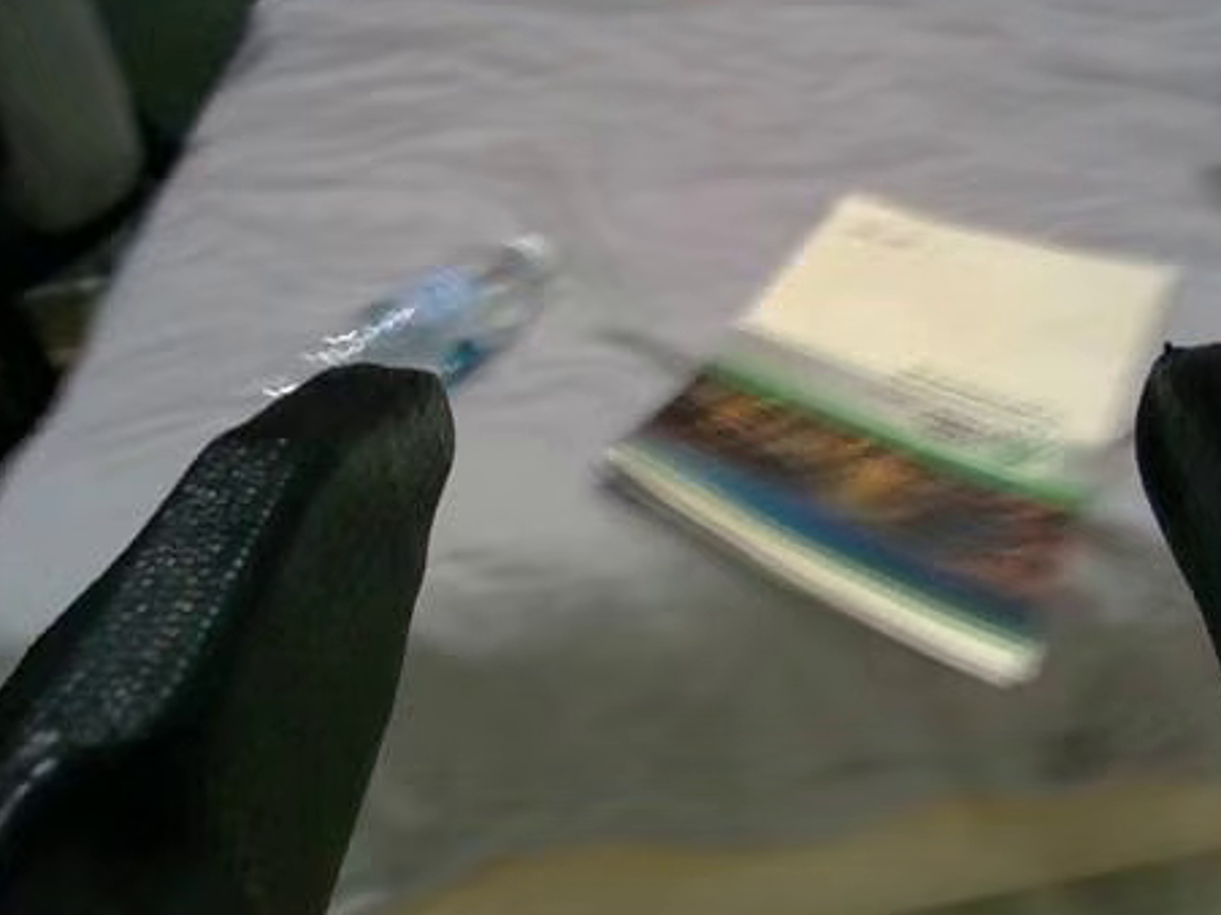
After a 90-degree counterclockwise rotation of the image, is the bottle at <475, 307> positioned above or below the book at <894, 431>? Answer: below
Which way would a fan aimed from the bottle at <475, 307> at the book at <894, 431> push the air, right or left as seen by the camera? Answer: right
